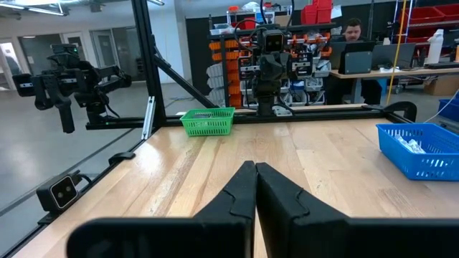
Query: Is the green bin's width under 0.07 metres? Yes or no?
Result: No
Query: What's the camera's distance to the green bin? (Unit: meters)
Result: Approx. 0.67 metres
Query: In the actual world, the small white bottle located at (x=435, y=40) is how far from the green bin located at (x=209, y=121)? (Unit: meters)
Result: Approx. 2.48 metres
